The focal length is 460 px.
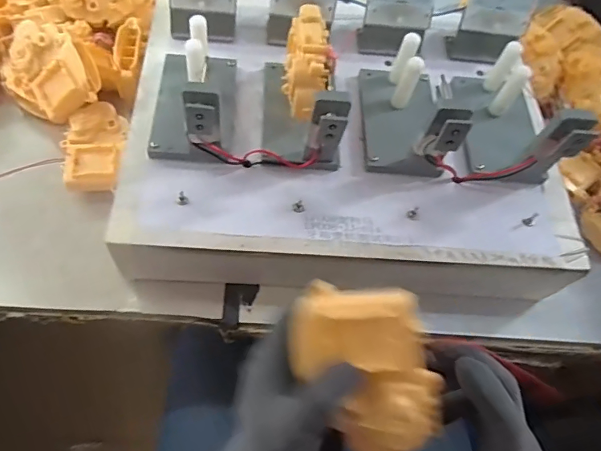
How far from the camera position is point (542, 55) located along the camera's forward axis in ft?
1.879

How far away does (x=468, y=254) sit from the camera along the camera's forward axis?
38.4 centimetres

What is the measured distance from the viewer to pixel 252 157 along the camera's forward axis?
40.3 cm

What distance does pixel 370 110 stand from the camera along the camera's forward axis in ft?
1.484

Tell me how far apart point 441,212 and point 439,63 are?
19.5 cm

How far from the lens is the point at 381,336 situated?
251 millimetres

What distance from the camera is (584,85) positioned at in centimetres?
52.3

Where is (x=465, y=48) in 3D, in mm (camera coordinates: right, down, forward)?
(169, -183, 494)

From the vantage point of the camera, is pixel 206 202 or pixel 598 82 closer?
pixel 206 202

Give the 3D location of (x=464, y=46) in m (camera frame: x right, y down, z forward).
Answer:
(0.167, -0.184, 0.492)

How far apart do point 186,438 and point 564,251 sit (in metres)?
0.439

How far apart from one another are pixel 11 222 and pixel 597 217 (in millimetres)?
583

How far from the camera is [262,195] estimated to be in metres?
0.389

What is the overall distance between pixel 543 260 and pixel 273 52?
0.320 metres

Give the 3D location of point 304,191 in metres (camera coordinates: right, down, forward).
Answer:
(0.002, -0.028, 0.395)

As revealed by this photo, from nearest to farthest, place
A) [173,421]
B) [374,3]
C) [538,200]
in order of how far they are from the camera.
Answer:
1. [538,200]
2. [374,3]
3. [173,421]

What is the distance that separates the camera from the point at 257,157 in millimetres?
403

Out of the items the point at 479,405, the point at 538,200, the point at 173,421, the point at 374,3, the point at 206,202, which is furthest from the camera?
the point at 173,421

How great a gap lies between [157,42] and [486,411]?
1.405 feet

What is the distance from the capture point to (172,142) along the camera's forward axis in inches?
15.38

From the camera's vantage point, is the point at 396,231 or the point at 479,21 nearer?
the point at 396,231

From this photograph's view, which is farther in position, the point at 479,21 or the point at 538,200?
the point at 479,21

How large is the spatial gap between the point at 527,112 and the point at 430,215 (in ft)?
0.530
